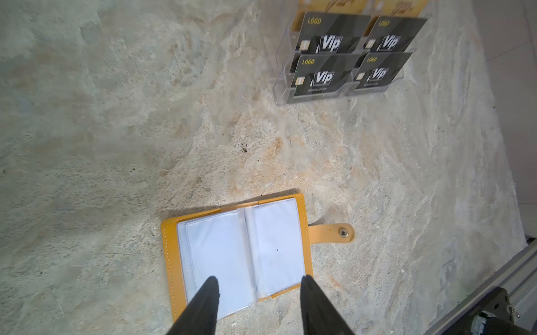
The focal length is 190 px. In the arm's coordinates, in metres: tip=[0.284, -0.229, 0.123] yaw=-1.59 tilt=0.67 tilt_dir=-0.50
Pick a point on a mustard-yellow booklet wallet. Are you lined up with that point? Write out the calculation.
Mustard-yellow booklet wallet: pixel (245, 243)
Where the gripper would land, going straight down: (226, 240)
Gap right in the picture ≈ 0.020 m
Gap up in the picture ≈ -0.006 m
Picture right, in the arm's axes = (cos(yaw), sin(yaw)) = (cos(-1.59), sin(-1.59)) = (-0.019, -1.000)
Picture up, in the arm's axes = (-sin(yaw), cos(yaw)) = (1.000, -0.019)
Move = gap right · picture right + gap up · picture up = 0.020 · (-0.019, -1.000) + (-0.006) · (1.000, -0.019) = (-0.006, -0.020) m
Goal = tip + move = (0.284, -0.229) + (-0.006, -0.020) = (0.278, -0.249) m
Distance to move = √((-0.006)² + (-0.020)²) = 0.021 m
Lined up (within 0.02 m)? 0.021 ≥ 0.02, so no
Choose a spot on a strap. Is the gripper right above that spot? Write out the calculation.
Strap: pixel (338, 233)
Where the gripper would land, going straight down: (226, 240)
Gap right in the picture ≈ 0.127 m
Gap up in the picture ≈ 0.001 m
Picture right, in the arm's axes = (cos(yaw), sin(yaw)) = (cos(-1.59), sin(-1.59)) = (-0.019, -1.000)
Picture up, in the arm's axes = (-sin(yaw), cos(yaw)) = (1.000, -0.019)
Move = gap right · picture right + gap up · picture up = 0.127 · (-0.019, -1.000) + 0.001 · (1.000, -0.019) = (-0.001, -0.127) m
Goal = tip + move = (0.284, -0.229) + (-0.001, -0.127) = (0.283, -0.356) m
Distance to move = √((-0.001)² + (-0.127)²) = 0.127 m
Lined up (within 0.02 m)? 0.127 ≥ 0.02, so no
